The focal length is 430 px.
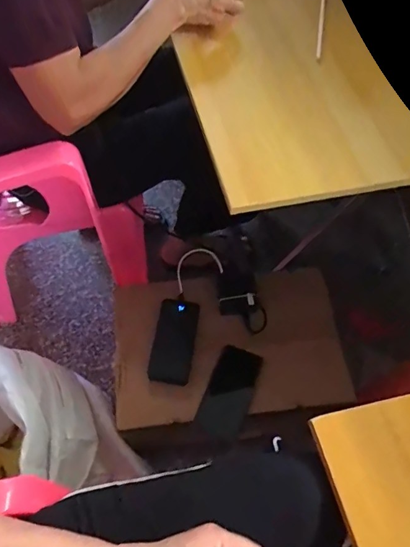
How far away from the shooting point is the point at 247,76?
25.80 inches

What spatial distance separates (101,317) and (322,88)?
671 millimetres

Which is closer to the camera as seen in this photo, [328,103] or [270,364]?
[328,103]

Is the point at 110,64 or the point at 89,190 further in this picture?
the point at 89,190

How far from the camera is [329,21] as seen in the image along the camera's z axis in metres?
0.744

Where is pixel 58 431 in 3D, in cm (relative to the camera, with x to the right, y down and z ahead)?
(-23.7, 25.5, 68.8)

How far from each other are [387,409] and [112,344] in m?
0.691

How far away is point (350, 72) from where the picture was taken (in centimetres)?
67.5

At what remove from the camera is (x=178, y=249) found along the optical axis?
1061mm

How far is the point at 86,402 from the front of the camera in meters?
0.751

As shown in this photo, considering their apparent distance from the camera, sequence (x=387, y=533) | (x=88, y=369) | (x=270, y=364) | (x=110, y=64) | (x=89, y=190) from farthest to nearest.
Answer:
(x=88, y=369), (x=270, y=364), (x=89, y=190), (x=110, y=64), (x=387, y=533)

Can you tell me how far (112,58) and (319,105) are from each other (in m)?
0.296

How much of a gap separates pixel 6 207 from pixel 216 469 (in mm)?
616

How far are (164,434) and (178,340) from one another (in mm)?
168

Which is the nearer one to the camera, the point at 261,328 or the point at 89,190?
the point at 89,190

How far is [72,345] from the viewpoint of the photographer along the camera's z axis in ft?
3.248

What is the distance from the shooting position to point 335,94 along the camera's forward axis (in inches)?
25.70

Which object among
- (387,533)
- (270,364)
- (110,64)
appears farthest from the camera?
(270,364)

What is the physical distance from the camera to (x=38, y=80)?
20.98 inches

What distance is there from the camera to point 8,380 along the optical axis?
67.9 centimetres

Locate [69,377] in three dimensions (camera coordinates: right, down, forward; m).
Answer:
(-0.241, 0.186, 0.760)

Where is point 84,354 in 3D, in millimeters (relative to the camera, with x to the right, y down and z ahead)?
(-277, 186, 979)

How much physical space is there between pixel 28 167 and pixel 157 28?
265 millimetres
